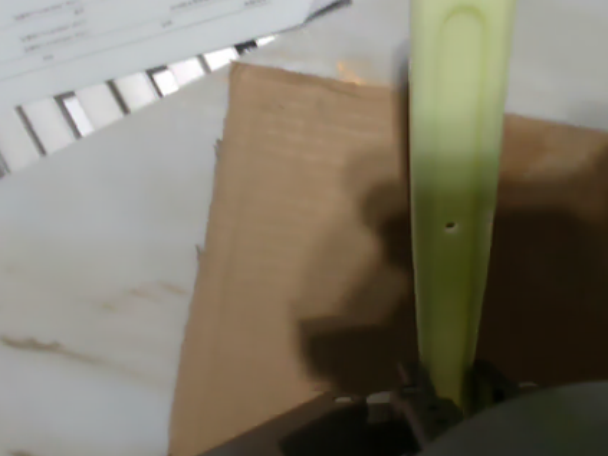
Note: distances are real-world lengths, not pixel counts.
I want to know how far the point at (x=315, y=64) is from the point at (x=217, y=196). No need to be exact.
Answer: My estimate is 8cm.
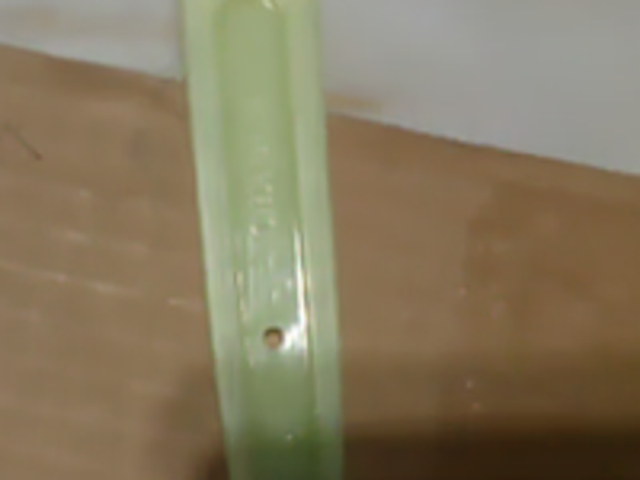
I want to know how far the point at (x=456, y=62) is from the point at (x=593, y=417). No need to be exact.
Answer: My estimate is 7cm.
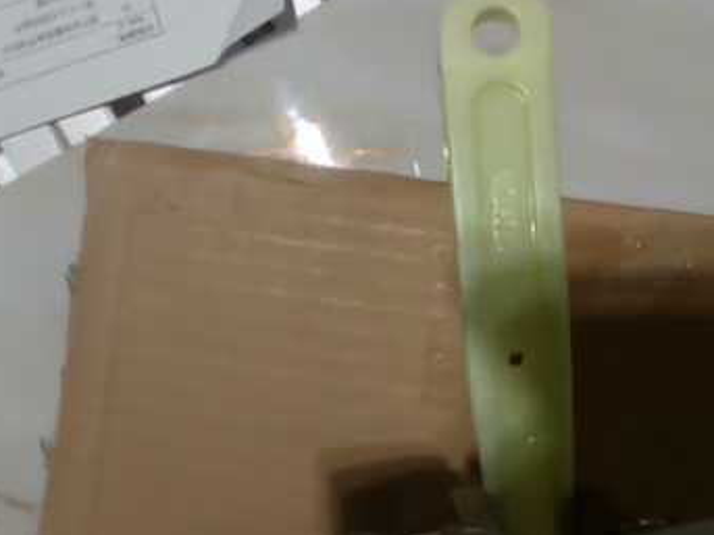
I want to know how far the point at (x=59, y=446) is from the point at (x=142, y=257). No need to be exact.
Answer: My estimate is 6cm.
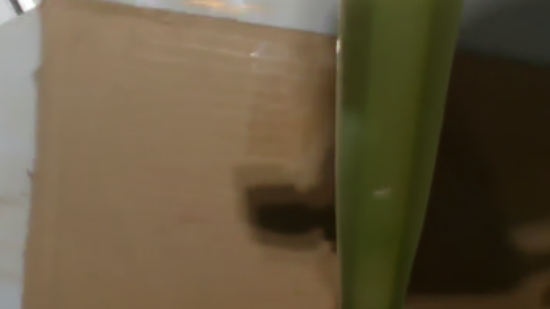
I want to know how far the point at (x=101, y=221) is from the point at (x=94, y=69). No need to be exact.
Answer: My estimate is 8cm.
